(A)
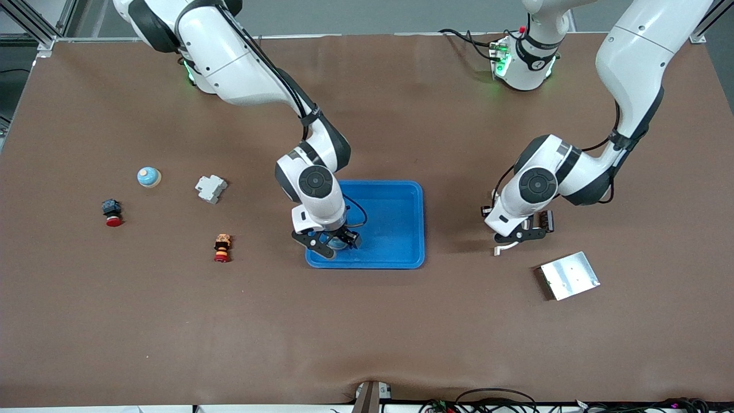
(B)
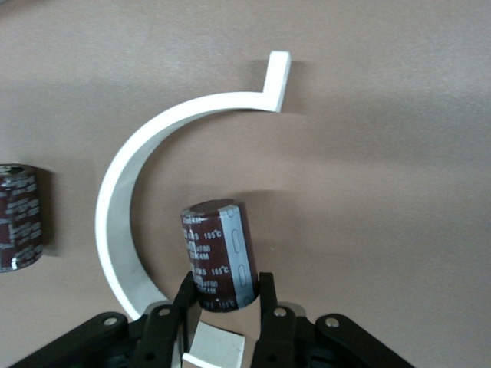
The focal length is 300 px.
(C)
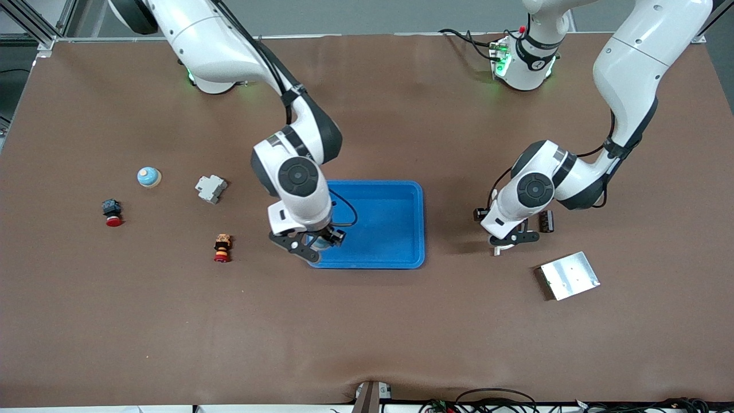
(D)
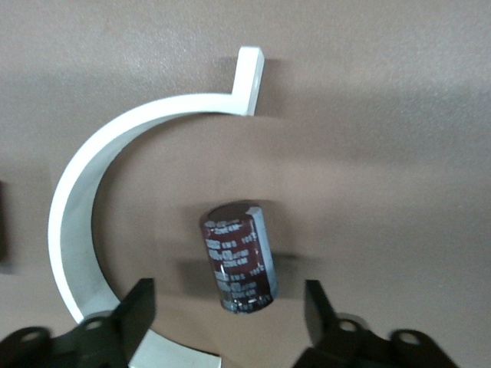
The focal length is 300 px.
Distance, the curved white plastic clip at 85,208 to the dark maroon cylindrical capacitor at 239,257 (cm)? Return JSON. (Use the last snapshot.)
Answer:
{"result_cm": 8.6}
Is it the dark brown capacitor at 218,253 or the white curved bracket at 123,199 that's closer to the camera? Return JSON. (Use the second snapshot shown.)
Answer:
{"result": "dark brown capacitor"}
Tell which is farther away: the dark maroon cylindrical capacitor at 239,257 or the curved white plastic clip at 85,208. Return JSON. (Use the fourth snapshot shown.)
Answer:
{"result": "curved white plastic clip"}
